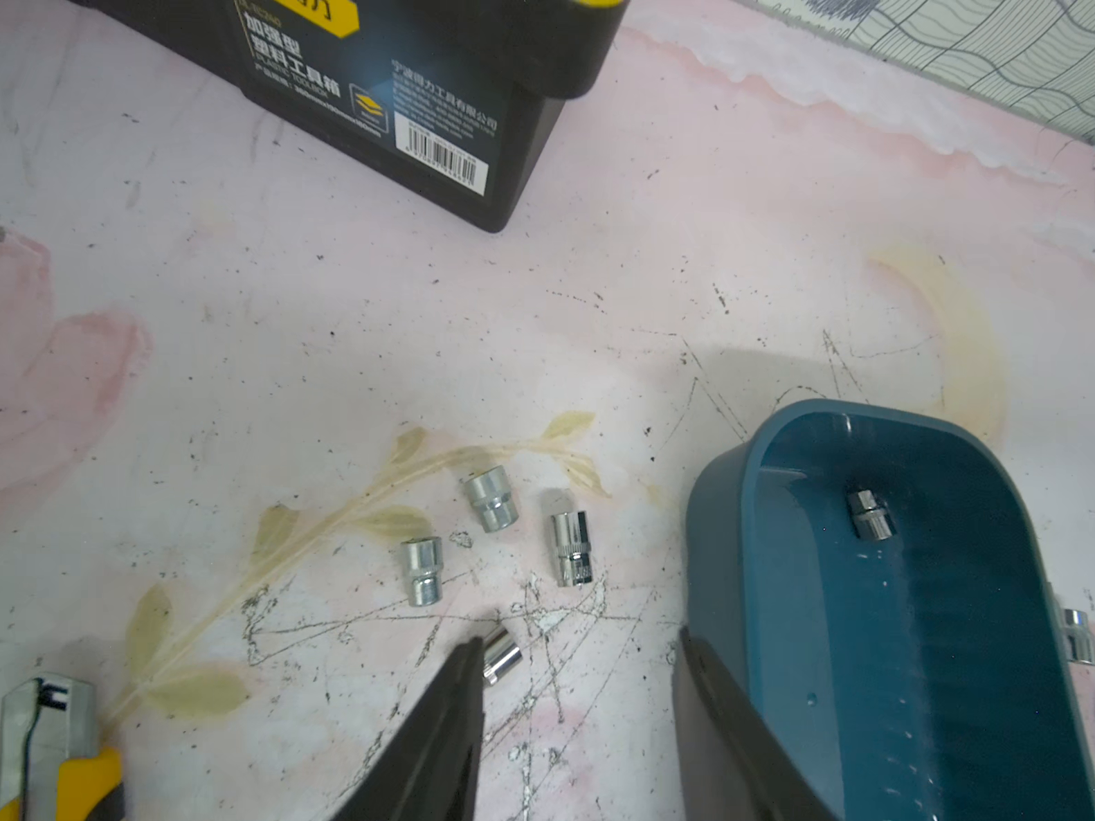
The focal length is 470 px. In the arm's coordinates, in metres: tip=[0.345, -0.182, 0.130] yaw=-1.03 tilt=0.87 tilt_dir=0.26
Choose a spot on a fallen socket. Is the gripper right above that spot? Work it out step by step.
Fallen socket: pixel (500, 657)
Going straight down, the gripper lands at: (498, 630)
Offset right in the picture ≈ 0.002 m
Offset up in the picture ≈ -0.009 m
Picture right, in the arm's axes = (cos(yaw), sin(yaw)) = (cos(-1.03), sin(-1.03)) = (0.515, -0.857)
Picture up, in the arm's axes = (-sin(yaw), cos(yaw)) = (0.857, 0.515)
Move = offset right × picture right + offset up × picture up = 0.002 × (0.515, -0.857) + (-0.009) × (0.857, 0.515) = (-0.007, -0.006) m
Target = tip + move = (0.345, -0.182) + (-0.007, -0.006) = (0.338, -0.188) m
Length of the move = √((-0.007)² + (-0.006)²) = 0.009 m
Lined up (within 0.02 m)? 0.009 < 0.02, so yes
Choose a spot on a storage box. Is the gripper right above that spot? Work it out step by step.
Storage box: pixel (896, 646)
Going straight down, the gripper lands at: (498, 630)
Offset right in the picture ≈ 0.214 m
Offset up in the picture ≈ -0.013 m
Picture right, in the arm's axes = (cos(yaw), sin(yaw)) = (cos(-1.03), sin(-1.03)) = (0.515, -0.857)
Picture up, in the arm's axes = (-sin(yaw), cos(yaw)) = (0.857, 0.515)
Move = offset right × picture right + offset up × picture up = 0.214 × (0.515, -0.857) + (-0.013) × (0.857, 0.515) = (0.099, -0.190) m
Target = tip + move = (0.345, -0.182) + (0.099, -0.190) = (0.444, -0.372) m
Length of the move = √(0.099² + (-0.190)²) = 0.214 m
Lined up (within 0.02 m)? 0.214 ≥ 0.02, so no
